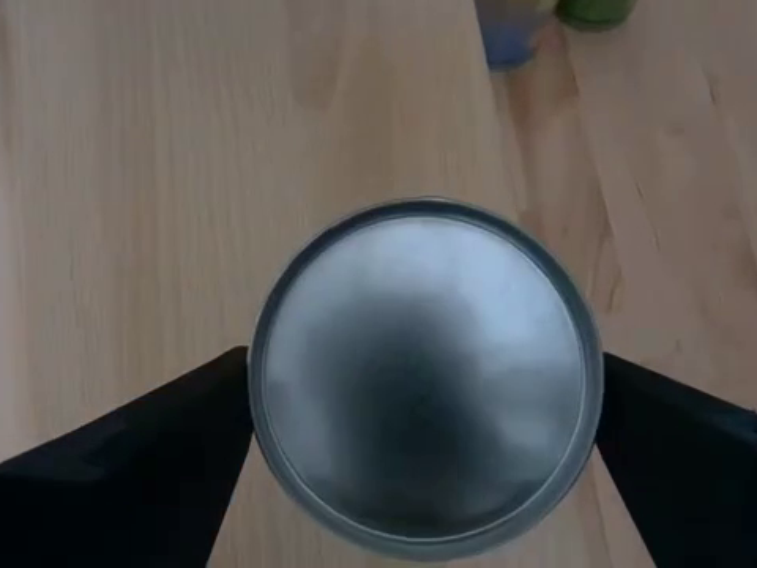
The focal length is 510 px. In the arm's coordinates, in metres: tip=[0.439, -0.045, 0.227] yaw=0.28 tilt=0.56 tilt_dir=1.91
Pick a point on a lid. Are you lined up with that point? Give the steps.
Lid: pixel (425, 355)
Going straight down, the gripper lands at: (432, 377)
Gap right in the picture ≈ -0.002 m
Gap up in the picture ≈ 0.004 m
Picture right, in the arm's axes = (cos(yaw), sin(yaw)) = (cos(0.28), sin(0.28)) = (0.961, 0.276)
Picture up, in the arm's axes = (-sin(yaw), cos(yaw)) = (-0.276, 0.961)
Move = gap right × picture right + gap up × picture up = -0.002 × (0.961, 0.276) + 0.004 × (-0.276, 0.961) = (-0.003, 0.003) m
Target = tip + move = (0.439, -0.045) + (-0.003, 0.003) = (0.436, -0.042) m
Length of the move = √((-0.003)² + 0.003²) = 0.004 m
Lined up (within 0.02 m)? 0.004 < 0.02, so yes
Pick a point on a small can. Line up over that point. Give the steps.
Small can: pixel (505, 30)
Going straight down, the gripper lands at: (432, 377)
Gap right in the picture ≈ 0.061 m
Gap up in the picture ≈ 0.226 m
Picture right, in the arm's axes = (cos(yaw), sin(yaw)) = (cos(0.28), sin(0.28)) = (0.961, 0.276)
Picture up, in the arm's axes = (-sin(yaw), cos(yaw)) = (-0.276, 0.961)
Move = gap right × picture right + gap up × picture up = 0.061 × (0.961, 0.276) + 0.226 × (-0.276, 0.961) = (-0.004, 0.234) m
Target = tip + move = (0.439, -0.045) + (-0.004, 0.234) = (0.435, 0.189) m
Length of the move = √((-0.004)² + 0.234²) = 0.234 m
Already lined up (within 0.02 m)? 0.234 ≥ 0.02, so no
